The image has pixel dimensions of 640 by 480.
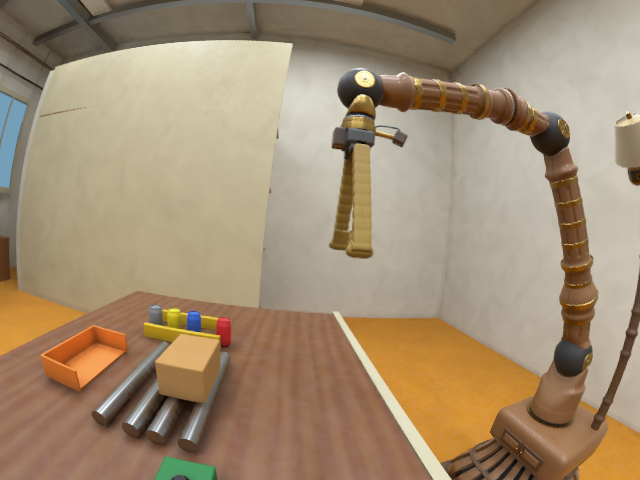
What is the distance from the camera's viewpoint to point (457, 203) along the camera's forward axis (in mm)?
3960

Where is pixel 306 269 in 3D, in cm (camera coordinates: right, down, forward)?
(-19.3, 42.2, 385.3)

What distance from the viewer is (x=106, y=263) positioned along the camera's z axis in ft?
7.730

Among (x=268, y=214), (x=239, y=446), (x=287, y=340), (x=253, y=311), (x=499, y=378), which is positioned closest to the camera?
(x=239, y=446)

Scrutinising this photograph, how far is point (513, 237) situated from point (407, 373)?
203.1 cm

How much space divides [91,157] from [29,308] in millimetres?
2029

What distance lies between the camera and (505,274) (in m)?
2.766

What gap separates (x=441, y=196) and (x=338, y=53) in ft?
9.635

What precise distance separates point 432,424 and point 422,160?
12.178 feet

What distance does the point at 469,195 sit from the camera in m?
3.645

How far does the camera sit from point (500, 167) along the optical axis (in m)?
2.945

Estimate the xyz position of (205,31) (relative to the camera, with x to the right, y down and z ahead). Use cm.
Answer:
(-197.2, -359.1, 339.2)

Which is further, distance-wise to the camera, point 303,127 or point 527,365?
point 303,127

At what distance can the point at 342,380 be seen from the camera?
25.57 inches

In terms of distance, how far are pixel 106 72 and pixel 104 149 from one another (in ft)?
3.695

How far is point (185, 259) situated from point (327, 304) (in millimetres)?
2182

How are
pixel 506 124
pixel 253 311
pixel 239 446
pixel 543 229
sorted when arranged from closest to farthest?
1. pixel 239 446
2. pixel 506 124
3. pixel 253 311
4. pixel 543 229

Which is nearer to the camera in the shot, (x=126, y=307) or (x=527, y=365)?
(x=126, y=307)

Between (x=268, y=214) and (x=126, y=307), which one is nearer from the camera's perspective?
(x=126, y=307)

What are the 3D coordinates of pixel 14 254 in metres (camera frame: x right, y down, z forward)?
(-6.029, 0.286, 2.844)

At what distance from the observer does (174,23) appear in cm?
303.3

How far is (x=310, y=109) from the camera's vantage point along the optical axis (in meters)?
3.749

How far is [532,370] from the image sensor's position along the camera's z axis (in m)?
2.029
